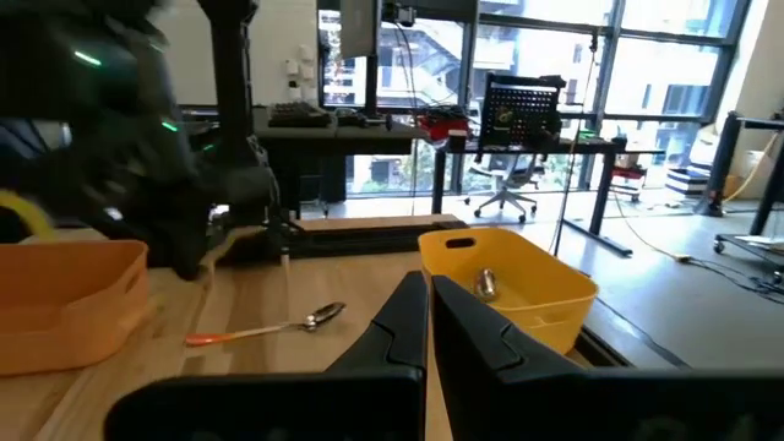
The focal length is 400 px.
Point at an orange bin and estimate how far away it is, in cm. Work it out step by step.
Position in the image: (545, 292)
Opposite edges: (434, 231), (584, 320)
Size in pixels = √((584 - 434)² + (320 - 231)²) = 174 px
Physical size ≈ 21.4 cm
Depth = focal length × physical size / size in pixels = 400 × 21.4 / 174 = 49.2 cm
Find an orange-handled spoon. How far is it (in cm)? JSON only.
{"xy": [325, 312], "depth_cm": 46.7}
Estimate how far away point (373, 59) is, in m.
1.410
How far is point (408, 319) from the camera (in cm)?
7.5
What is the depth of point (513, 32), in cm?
349.6
